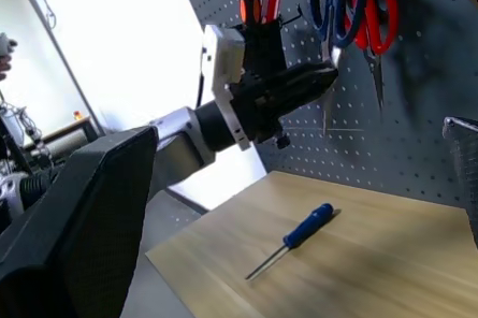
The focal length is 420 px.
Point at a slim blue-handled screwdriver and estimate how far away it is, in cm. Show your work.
Location: (323, 213)
Opposite edges: (246, 278), (332, 206)
Apparent size = √((332 - 246)² + (278 - 206)²) = 112 px
Real size ≈ 14.9 cm
Distance = focal length × real size / apparent size = 420 × 14.9 / 112 = 55.9 cm
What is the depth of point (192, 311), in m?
0.53
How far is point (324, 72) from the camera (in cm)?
39.8
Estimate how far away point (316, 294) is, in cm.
44.3
